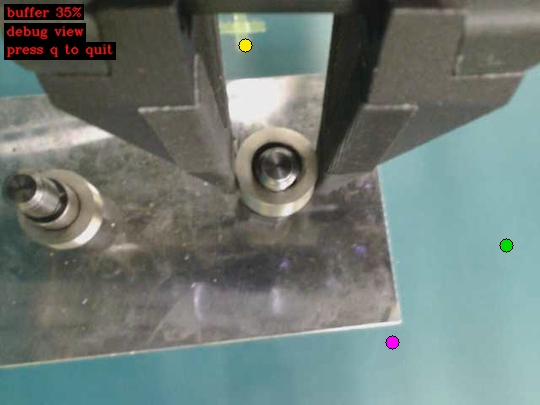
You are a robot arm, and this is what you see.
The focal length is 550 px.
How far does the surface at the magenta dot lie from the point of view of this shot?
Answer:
0.224 m
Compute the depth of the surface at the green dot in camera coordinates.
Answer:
0.234 m
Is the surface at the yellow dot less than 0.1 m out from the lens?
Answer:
nope
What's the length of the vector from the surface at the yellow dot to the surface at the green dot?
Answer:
0.143 m
